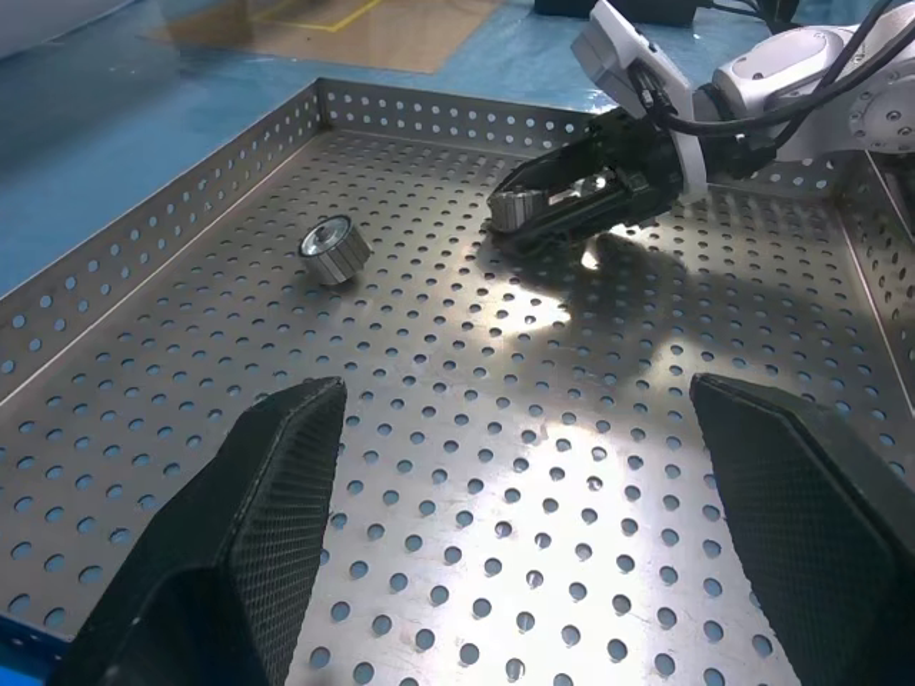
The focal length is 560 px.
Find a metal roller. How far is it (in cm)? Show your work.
Location: (335, 250)
Edge pixels: (307, 269), (358, 234)
Span in the image = sqrt((358 - 307)^2 + (269 - 234)^2) = 62 px
Physical span ≈ 3.3 cm
Depth = focal length * physical span / span in the image = 560 * 3.3 / 62 = 29.8 cm
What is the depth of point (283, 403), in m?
0.084
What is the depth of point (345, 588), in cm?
19.0
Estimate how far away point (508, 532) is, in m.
0.204
